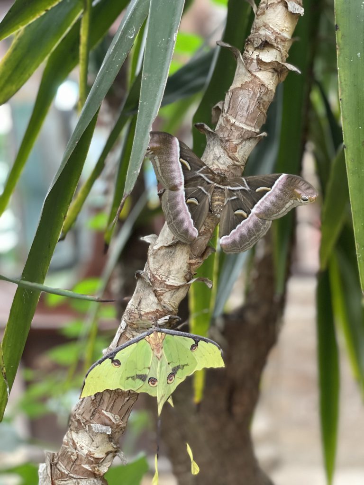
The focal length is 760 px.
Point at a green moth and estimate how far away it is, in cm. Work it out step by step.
Pixel: (153, 363)
Endpoints: (85, 381), (220, 347)
Size in the image = sqrt((220 - 85)^2 + (381 - 347)^2) = 139 px
Actual size ≈ 9.1 cm
Depth = focal length * actual size / size in the image = 760 * 9.1 / 139 = 49.8 cm
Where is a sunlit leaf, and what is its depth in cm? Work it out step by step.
Pixel: (333, 207)
Endpoints: (323, 268), (343, 149)
Size in the image = sqrt((343 - 323)^2 + (268 - 149)^2) = 121 px
Actual size ≈ 11.4 cm
Depth = focal length * actual size / size in the image = 760 * 11.4 / 121 = 71.6 cm
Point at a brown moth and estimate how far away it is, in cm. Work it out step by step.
Pixel: (221, 195)
Endpoints: (157, 176), (312, 201)
Size in the image = sqrt((312 - 157)^2 + (201 - 176)^2) = 157 px
Actual size ≈ 10.8 cm
Depth = focal length * actual size / size in the image = 760 * 10.8 / 157 = 52.3 cm
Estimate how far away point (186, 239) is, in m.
0.496
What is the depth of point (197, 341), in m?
0.505
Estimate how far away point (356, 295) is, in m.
0.979
